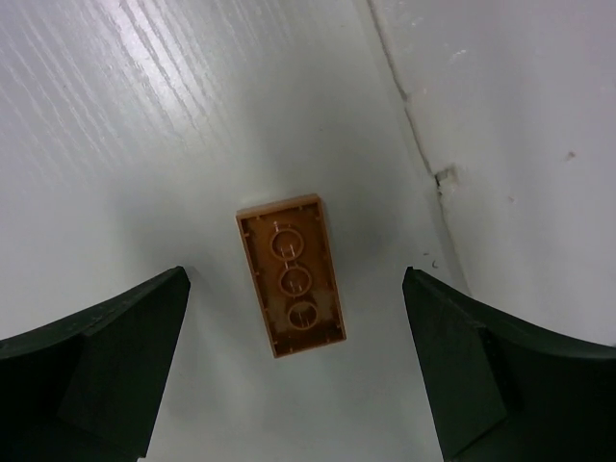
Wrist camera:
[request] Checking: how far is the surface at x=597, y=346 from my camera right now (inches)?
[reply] Around 2.8 in.
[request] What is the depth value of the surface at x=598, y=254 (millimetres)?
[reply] Around 168 mm.
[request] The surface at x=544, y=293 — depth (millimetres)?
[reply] Around 172 mm.
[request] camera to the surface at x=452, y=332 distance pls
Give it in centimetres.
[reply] Around 10.1 cm.
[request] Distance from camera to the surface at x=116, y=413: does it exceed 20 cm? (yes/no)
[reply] No.
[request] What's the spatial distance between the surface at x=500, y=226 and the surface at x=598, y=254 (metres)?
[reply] Around 0.053 m.
